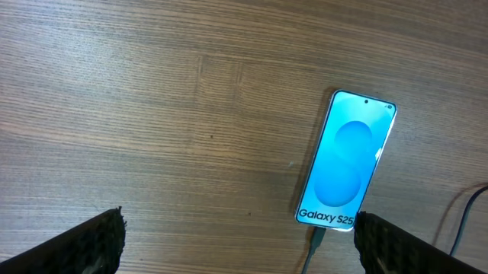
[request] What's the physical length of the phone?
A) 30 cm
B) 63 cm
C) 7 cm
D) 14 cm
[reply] D) 14 cm
